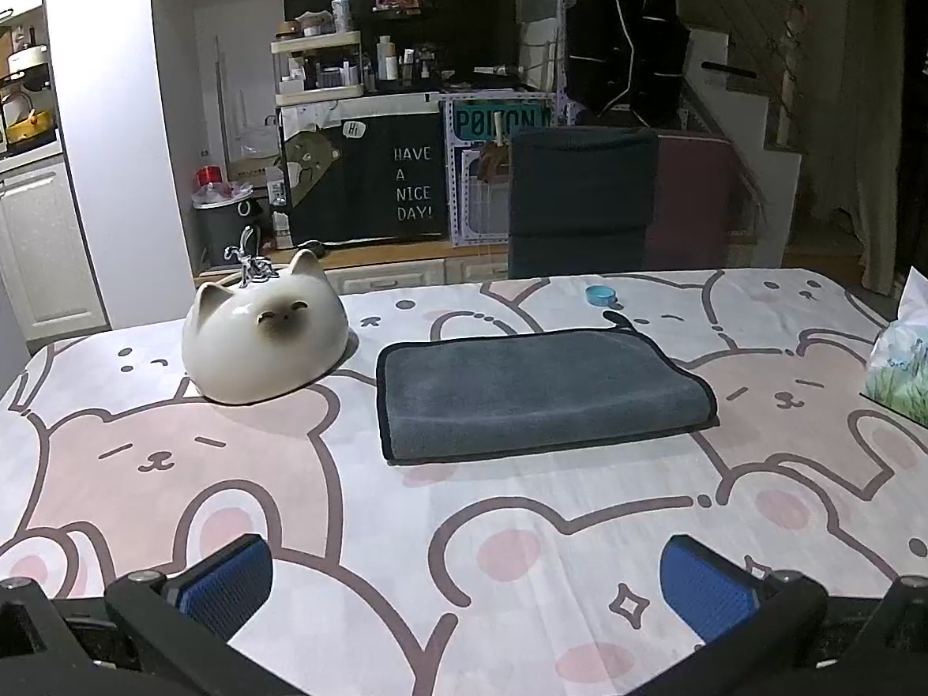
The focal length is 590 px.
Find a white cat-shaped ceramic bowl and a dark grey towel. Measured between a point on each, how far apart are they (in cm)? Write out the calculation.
White cat-shaped ceramic bowl: pixel (254, 341), depth ~ 53.1 cm
Dark grey towel: pixel (474, 398), depth ~ 53.5 cm
Gap in the image plane ~ 21.4 cm
Depth gap = 53.5 - 53.1 = 0.4 cm
Straight-line distance = sqrt(gap in the image plane**2 + depth gap**2) = sqrt(21.4**2 + 0.4**2) = 21.4 cm
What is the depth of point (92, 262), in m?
1.993
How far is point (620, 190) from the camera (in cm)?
134.2
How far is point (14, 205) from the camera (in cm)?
176.8
